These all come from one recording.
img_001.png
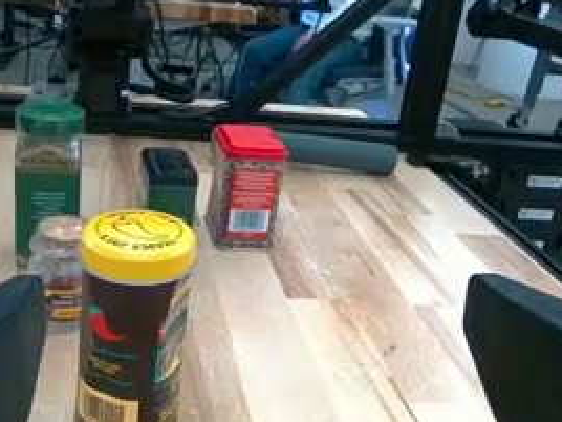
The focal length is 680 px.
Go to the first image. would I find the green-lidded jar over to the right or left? left
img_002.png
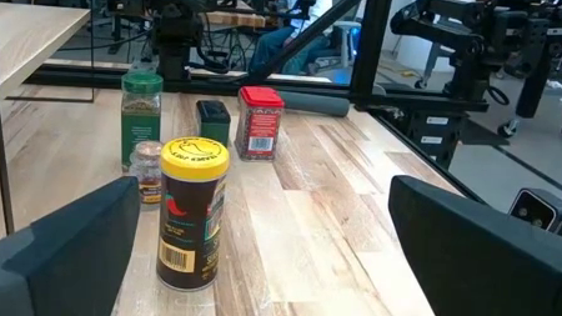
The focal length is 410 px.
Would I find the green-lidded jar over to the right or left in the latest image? left
